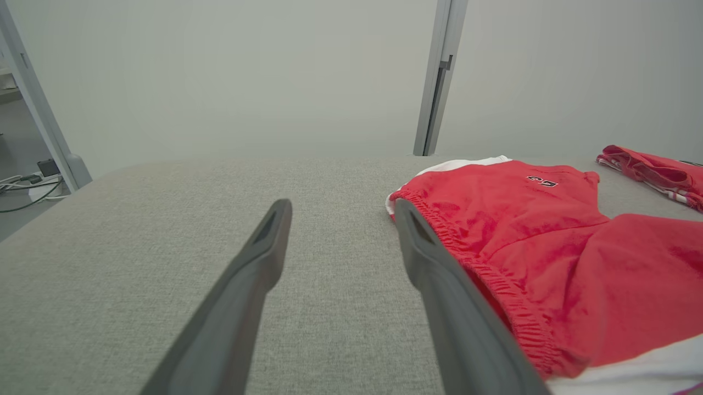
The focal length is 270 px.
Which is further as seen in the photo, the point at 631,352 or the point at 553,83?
the point at 553,83

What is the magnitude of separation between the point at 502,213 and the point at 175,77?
0.773 metres

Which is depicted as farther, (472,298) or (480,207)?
(480,207)

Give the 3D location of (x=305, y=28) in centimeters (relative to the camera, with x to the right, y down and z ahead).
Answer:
(-10.6, -37.0, 61.9)

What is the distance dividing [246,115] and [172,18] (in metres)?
0.262

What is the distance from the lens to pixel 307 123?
0.733 m

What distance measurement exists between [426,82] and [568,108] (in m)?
0.419

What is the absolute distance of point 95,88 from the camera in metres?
0.665

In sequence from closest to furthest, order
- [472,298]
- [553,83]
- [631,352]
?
1. [472,298]
2. [631,352]
3. [553,83]

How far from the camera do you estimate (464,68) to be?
0.677m

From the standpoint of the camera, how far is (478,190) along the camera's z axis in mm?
325

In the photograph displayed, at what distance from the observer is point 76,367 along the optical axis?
16.3cm

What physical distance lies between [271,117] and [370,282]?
2.006 ft

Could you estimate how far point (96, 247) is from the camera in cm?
25.8

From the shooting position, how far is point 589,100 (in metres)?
0.725

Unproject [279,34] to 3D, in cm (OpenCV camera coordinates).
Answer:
(-16.9, -35.8, 62.5)

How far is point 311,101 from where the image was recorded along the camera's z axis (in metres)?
0.704

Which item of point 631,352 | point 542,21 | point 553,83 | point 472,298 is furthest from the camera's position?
point 553,83

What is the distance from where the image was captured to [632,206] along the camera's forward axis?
33.4 centimetres

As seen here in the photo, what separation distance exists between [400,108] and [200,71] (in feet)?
1.691

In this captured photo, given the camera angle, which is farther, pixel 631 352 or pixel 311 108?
pixel 311 108

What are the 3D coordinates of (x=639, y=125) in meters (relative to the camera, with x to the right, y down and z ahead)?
(0.861, -0.183, 0.764)

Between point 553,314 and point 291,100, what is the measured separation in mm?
683
